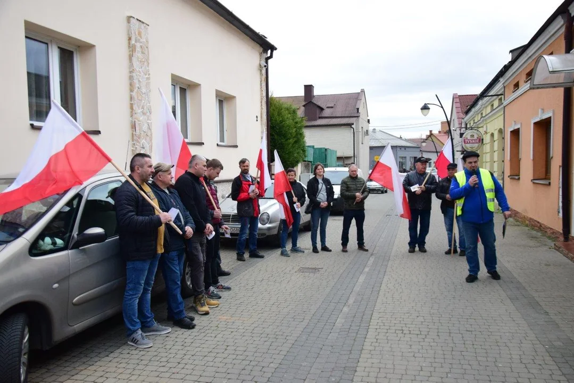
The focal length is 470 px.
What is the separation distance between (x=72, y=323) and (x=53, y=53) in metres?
5.73

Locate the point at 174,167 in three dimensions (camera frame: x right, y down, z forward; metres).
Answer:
(-1.53, -0.32, 6.46)

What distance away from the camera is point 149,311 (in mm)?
5074

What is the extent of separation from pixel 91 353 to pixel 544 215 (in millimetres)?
11242

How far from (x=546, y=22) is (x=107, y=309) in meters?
11.1

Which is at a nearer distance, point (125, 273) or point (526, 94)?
point (125, 273)

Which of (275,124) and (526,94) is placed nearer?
(526,94)

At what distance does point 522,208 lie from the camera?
48.0 ft

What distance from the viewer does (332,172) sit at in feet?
65.1

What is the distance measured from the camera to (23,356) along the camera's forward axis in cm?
374

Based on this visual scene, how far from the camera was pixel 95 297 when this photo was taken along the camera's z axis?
15.0ft

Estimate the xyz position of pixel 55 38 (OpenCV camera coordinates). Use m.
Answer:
(-4.00, -2.65, 8.18)

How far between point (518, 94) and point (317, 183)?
8527mm

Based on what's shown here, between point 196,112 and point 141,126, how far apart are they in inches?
121

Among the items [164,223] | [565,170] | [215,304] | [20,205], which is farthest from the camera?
[565,170]

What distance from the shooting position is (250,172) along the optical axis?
16.6 metres

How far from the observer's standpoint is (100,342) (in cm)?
496

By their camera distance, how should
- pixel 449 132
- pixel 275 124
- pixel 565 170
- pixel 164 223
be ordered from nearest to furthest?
1. pixel 164 223
2. pixel 565 170
3. pixel 449 132
4. pixel 275 124

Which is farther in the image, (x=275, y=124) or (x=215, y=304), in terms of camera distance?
(x=275, y=124)

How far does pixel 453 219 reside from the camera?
9.52 meters

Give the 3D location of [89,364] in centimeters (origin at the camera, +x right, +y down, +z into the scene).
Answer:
(-183, 160, 439)

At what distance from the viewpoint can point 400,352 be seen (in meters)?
4.57

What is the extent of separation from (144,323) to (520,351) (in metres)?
3.81
